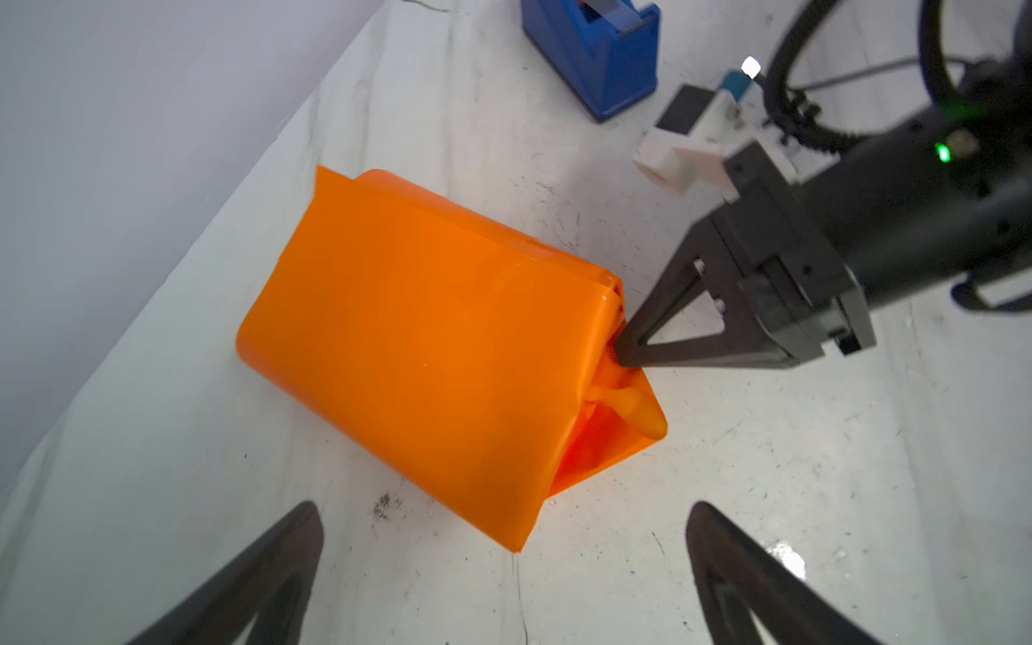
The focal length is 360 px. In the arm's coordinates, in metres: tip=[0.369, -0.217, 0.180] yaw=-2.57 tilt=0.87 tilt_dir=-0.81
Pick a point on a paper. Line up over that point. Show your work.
Paper: at (436, 345)
Where the gripper would land: (543, 503)
Offset right in the picture ≈ -0.054 m
Offset up in the picture ≈ 0.074 m
Picture right, in the arm's axes = (cos(yaw), sin(yaw)) = (cos(-2.57), sin(-2.57)) = (-0.841, -0.541)
Picture up, in the arm's axes = (-sin(yaw), cos(yaw)) = (0.541, -0.841)
Move = offset right · picture right + offset up · picture up = -0.054 · (-0.841, -0.541) + 0.074 · (0.541, -0.841) = (0.085, -0.033) m
New position = tip + move = (0.369, -0.217) + (0.085, -0.033) = (0.454, -0.250) m
Distance to move = √(0.085² + (-0.033)²) = 0.091 m
Lined up before the move (within 0.02 m)? 0.091 ≥ 0.02, so no
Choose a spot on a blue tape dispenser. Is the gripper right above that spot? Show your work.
Blue tape dispenser: at (597, 50)
Where the gripper would land: (543, 503)
Offset right in the picture ≈ 0.057 m
Offset up in the picture ≈ 0.306 m
Picture right, in the arm's axes = (cos(yaw), sin(yaw)) = (cos(-2.57), sin(-2.57)) = (-0.841, -0.541)
Picture up, in the arm's axes = (-sin(yaw), cos(yaw)) = (0.541, -0.841)
Move = offset right · picture right + offset up · picture up = 0.057 · (-0.841, -0.541) + 0.306 · (0.541, -0.841) = (0.118, -0.288) m
New position = tip + move = (0.369, -0.217) + (0.118, -0.288) = (0.487, -0.505) m
Distance to move = √(0.118² + (-0.288)²) = 0.311 m
Lined up (within 0.02 m)? 0.311 ≥ 0.02, so no
